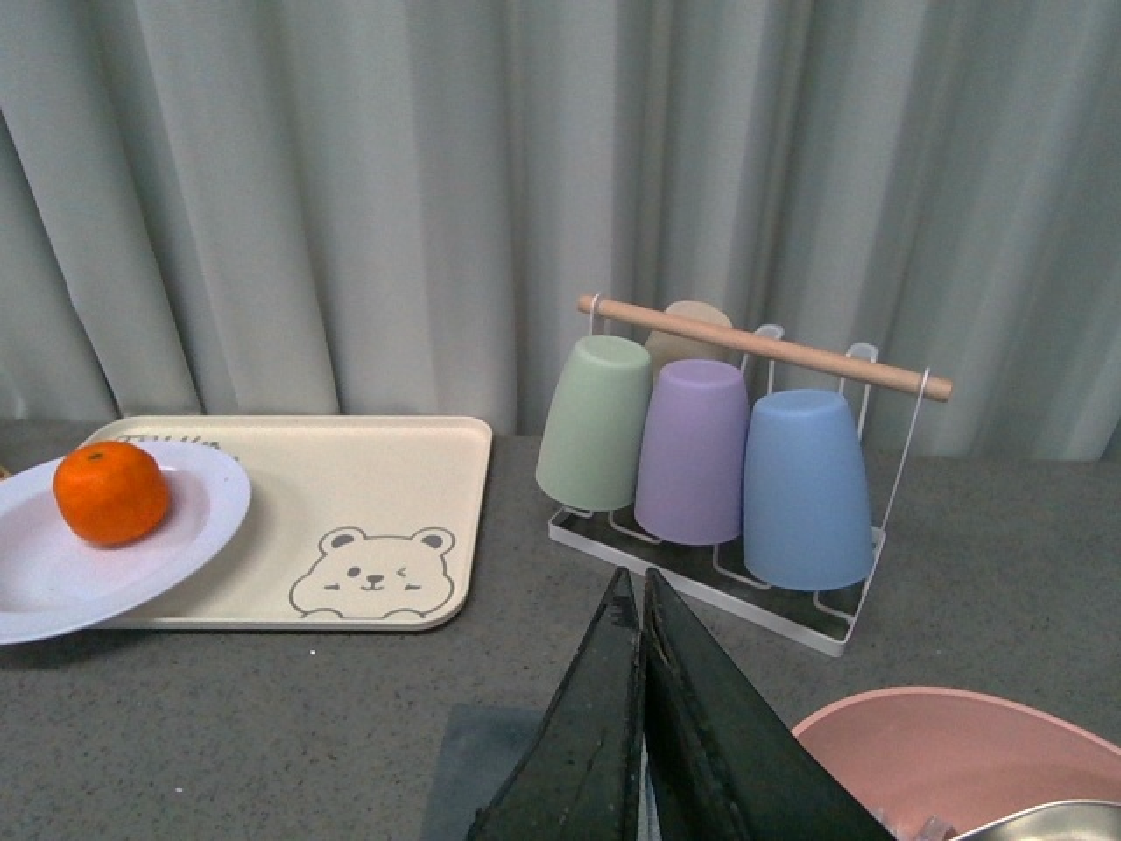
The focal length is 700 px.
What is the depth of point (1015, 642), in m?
0.467
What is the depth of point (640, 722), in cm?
7.8
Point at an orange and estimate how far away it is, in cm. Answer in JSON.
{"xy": [111, 486], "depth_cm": 50.8}
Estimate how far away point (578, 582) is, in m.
0.509
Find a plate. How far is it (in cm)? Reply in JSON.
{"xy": [63, 586], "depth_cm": 50.2}
